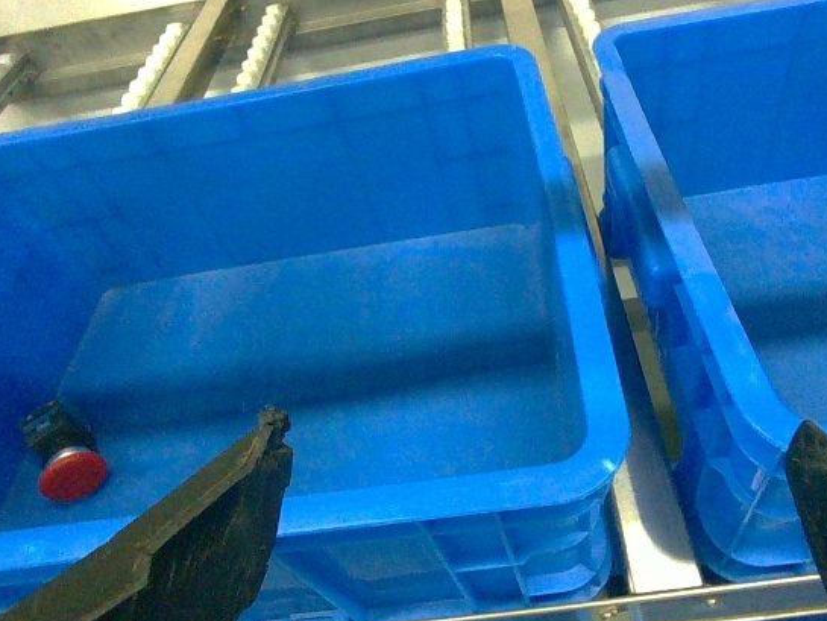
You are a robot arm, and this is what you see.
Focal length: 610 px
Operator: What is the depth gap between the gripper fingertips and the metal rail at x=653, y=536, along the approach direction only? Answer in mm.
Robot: 156 mm.
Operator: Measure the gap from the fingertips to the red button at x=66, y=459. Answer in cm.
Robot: 43.9 cm.
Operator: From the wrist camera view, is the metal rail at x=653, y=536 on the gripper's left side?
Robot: No.
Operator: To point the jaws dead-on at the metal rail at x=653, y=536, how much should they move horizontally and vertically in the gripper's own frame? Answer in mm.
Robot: Right 84 mm; down 214 mm.
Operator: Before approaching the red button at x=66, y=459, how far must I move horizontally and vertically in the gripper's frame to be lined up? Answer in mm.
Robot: Left 299 mm; down 229 mm.
